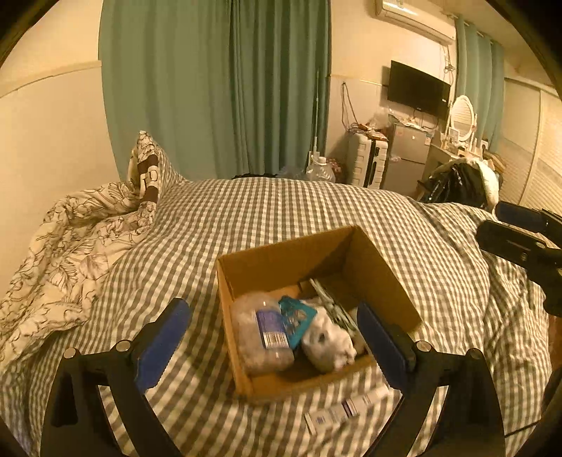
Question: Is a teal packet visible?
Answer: yes

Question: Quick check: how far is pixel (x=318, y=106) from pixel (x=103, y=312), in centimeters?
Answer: approximately 221 cm

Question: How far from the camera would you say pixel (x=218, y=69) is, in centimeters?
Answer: approximately 131 cm

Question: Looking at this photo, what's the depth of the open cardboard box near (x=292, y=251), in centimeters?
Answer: approximately 31 cm

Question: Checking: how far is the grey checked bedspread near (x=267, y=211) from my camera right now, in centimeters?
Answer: approximately 52 cm

